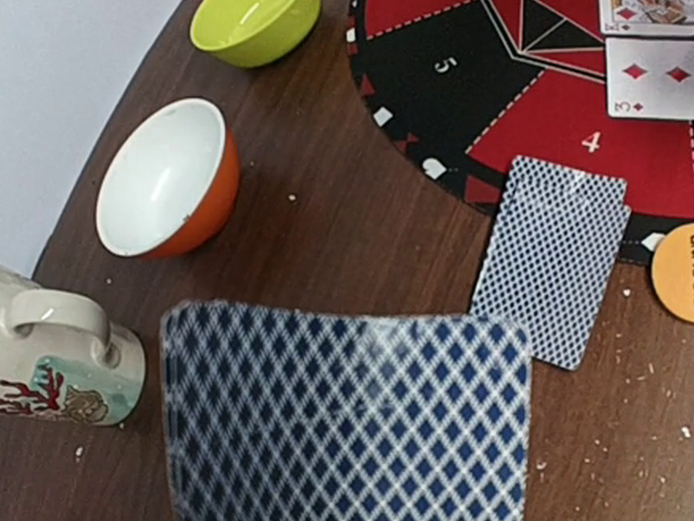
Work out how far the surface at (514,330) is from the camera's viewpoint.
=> Around 7.7 centimetres.
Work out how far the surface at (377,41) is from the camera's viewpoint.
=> Around 36.6 centimetres.
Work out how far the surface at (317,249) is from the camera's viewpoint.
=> Around 32.1 centimetres.
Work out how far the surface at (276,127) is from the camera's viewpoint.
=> Around 38.1 centimetres.
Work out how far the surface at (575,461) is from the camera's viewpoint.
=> Around 21.2 centimetres.
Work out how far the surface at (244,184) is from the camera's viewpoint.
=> Around 37.2 centimetres.
